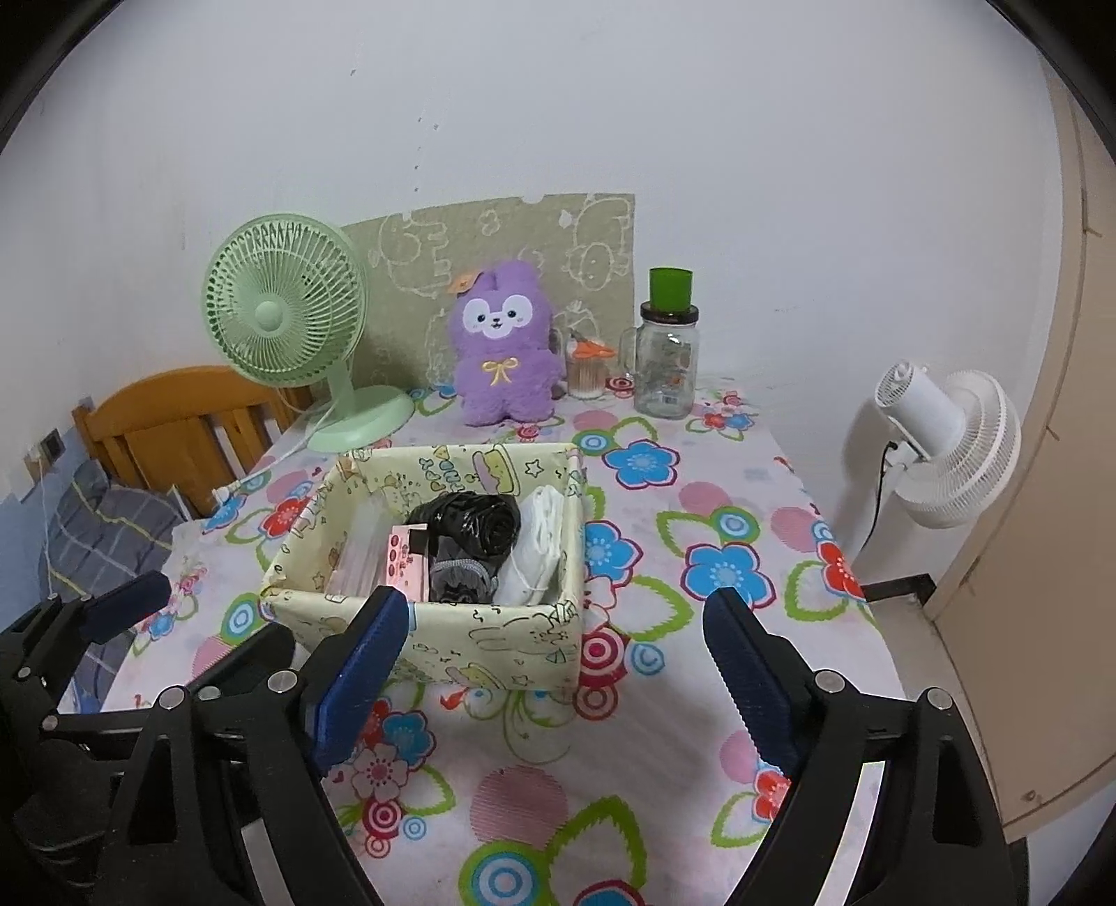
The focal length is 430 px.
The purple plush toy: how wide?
roughly 12.2 cm
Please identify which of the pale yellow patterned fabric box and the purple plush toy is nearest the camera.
the pale yellow patterned fabric box
